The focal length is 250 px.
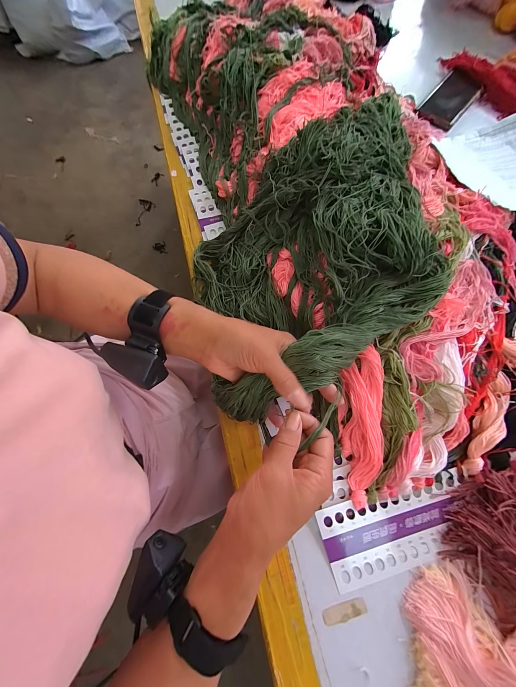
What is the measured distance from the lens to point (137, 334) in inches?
10.18

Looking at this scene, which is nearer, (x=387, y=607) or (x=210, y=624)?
(x=210, y=624)

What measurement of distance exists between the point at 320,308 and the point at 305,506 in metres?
0.206

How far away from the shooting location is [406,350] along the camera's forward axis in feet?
0.955

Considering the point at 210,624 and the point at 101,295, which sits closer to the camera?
the point at 210,624

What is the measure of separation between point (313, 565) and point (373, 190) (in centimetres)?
44.7

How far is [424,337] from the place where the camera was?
11.32 inches

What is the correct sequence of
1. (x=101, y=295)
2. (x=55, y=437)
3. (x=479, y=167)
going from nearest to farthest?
(x=55, y=437) < (x=101, y=295) < (x=479, y=167)

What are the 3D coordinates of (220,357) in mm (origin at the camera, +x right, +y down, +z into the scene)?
(-38, 14, 248)

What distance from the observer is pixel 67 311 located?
262mm

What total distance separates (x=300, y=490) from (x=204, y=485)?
0.234 meters

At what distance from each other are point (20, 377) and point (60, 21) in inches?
95.07

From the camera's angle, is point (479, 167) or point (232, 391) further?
point (479, 167)

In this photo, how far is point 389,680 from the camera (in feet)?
0.811

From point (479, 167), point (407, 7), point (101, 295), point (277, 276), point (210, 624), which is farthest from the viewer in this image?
point (407, 7)

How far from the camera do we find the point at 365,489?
0.282 metres

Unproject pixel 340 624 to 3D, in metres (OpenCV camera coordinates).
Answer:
(0.087, 0.296, 0.261)

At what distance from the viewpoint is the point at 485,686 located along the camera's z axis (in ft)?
0.739

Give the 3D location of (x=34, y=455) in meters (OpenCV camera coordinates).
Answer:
(-0.141, 0.071, 0.156)

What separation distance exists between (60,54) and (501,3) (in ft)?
7.643

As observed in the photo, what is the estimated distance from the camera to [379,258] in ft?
0.914

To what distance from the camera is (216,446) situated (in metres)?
0.411

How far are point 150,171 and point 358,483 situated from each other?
1662 mm
